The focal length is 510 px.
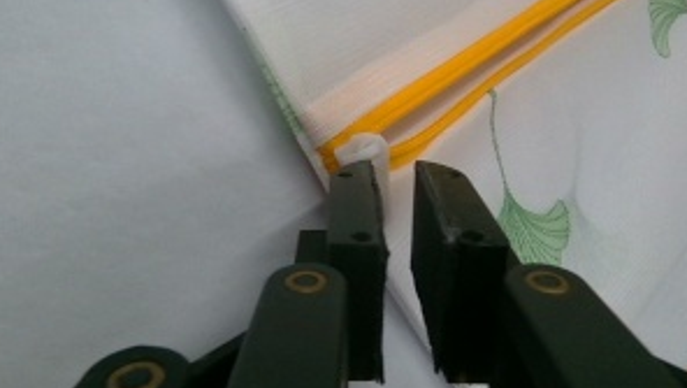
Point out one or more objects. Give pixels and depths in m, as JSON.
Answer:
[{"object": "cloth", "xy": [595, 94], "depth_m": 0.172}]

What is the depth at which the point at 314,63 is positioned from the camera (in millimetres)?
118

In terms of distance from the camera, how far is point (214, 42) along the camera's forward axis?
0.12 metres

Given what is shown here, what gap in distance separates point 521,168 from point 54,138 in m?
0.12

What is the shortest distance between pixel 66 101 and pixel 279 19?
5.1cm

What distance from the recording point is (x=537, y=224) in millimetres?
146

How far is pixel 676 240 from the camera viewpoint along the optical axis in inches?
7.23

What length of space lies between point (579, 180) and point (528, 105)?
0.03 metres

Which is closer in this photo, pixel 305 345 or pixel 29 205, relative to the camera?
pixel 305 345

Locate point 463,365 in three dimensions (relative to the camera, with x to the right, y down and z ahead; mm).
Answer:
(20, 28, 82)

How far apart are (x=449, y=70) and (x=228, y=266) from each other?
7.4 cm

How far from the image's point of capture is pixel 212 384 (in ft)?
0.22

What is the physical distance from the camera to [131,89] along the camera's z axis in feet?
0.35

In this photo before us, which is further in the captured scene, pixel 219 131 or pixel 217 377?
pixel 219 131

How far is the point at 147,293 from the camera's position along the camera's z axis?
0.341ft

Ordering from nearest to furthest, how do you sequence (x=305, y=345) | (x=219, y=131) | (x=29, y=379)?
1. (x=305, y=345)
2. (x=29, y=379)
3. (x=219, y=131)

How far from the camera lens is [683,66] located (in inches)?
7.81

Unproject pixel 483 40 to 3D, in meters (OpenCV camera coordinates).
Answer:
(0.040, -0.044, 0.143)
